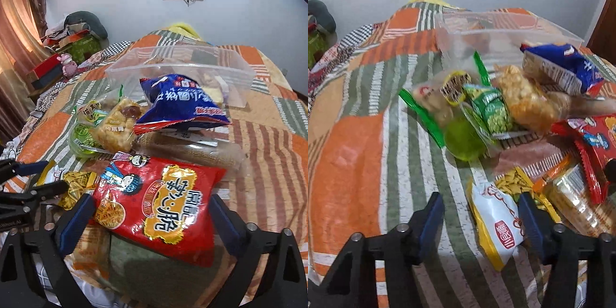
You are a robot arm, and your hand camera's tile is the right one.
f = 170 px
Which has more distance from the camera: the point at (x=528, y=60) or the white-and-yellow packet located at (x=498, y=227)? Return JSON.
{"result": "point at (x=528, y=60)"}
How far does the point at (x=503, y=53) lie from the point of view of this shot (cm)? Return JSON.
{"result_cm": 21.1}
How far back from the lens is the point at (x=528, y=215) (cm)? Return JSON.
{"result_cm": 8.8}
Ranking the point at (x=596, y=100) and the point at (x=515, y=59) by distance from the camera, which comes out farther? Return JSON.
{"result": "point at (x=515, y=59)"}
